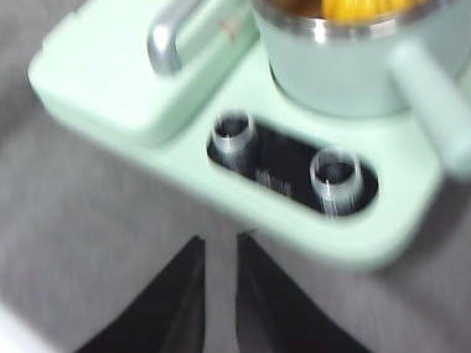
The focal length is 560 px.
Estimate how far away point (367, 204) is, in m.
0.36
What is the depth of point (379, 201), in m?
0.36
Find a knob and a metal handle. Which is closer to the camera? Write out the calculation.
Knob: pixel (336, 171), depth ≈ 36.3 cm
Metal handle: pixel (165, 61), depth ≈ 42.7 cm
Compare the depths: 36.3 < 42.7
Closer to the camera: knob
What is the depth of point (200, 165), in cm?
41.8
